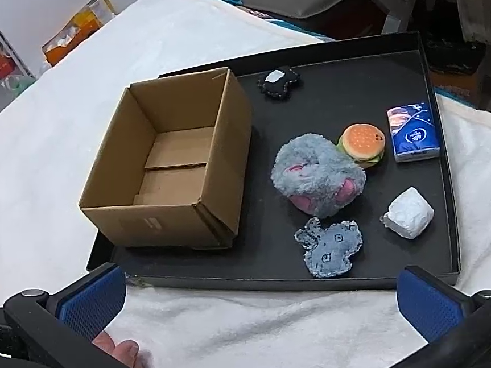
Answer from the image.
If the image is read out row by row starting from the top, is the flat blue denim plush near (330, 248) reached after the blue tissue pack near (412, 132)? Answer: yes
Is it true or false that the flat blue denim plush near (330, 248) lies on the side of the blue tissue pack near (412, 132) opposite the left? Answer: false
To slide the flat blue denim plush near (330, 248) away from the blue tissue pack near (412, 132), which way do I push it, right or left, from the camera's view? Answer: left
